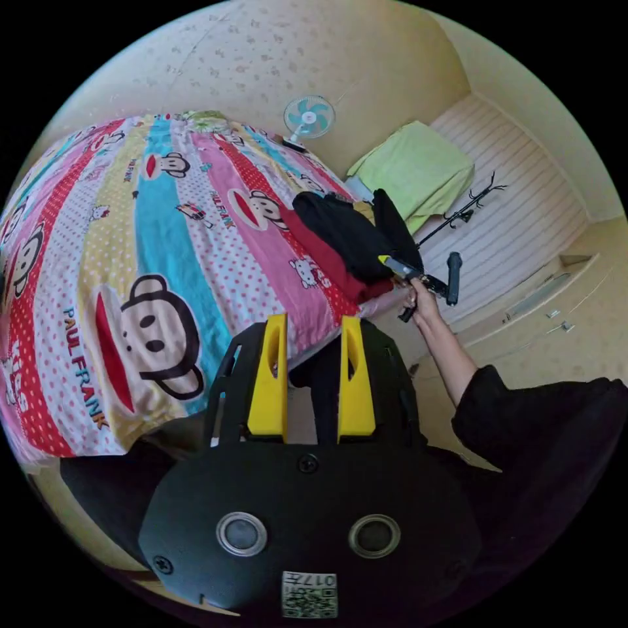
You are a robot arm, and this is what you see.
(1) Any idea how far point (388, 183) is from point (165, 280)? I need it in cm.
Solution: 226.0cm
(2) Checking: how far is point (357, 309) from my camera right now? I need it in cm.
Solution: 43.1cm
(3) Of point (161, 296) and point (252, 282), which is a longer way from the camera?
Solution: point (252, 282)
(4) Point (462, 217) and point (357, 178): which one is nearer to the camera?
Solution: point (462, 217)
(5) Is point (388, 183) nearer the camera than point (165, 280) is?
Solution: no
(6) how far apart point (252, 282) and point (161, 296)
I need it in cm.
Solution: 15.3cm
